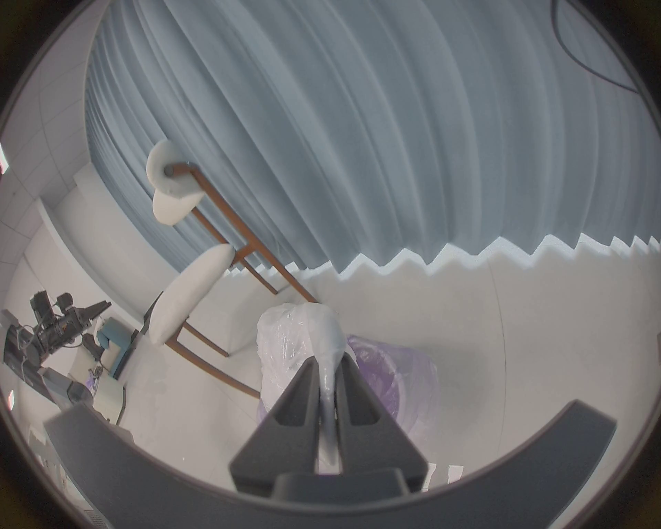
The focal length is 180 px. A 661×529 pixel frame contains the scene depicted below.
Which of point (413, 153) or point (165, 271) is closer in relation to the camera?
point (413, 153)

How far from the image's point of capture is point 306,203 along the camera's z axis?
0.64 metres

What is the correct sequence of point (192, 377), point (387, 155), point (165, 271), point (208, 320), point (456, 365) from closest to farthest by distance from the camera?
point (456, 365) → point (387, 155) → point (192, 377) → point (208, 320) → point (165, 271)

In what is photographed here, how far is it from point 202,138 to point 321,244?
68.4 cm

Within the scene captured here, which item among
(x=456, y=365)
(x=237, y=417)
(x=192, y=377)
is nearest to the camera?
(x=456, y=365)

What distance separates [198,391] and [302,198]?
109.8 cm

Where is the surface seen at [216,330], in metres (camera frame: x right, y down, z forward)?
(-0.749, 0.421, 1.015)

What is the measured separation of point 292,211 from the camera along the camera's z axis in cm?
74.4

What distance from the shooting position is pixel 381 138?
42.3 cm

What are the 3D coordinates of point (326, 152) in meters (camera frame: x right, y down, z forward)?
(-0.009, -0.337, 0.476)

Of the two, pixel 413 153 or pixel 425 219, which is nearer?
pixel 413 153

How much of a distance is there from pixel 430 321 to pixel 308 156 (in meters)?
0.69

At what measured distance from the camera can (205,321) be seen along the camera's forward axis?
116.0 cm

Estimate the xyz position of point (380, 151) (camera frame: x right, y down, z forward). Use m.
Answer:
(0.153, -0.343, 0.467)

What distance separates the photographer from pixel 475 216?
0.43 metres

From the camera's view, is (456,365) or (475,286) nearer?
(456,365)

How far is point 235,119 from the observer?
1.585ft

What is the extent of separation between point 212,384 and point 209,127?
114.2 centimetres

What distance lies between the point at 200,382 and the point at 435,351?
113.4 cm

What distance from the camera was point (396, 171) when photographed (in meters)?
0.46

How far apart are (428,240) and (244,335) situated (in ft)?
3.13

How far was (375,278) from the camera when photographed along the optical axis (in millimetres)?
736

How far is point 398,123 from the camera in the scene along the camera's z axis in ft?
1.10
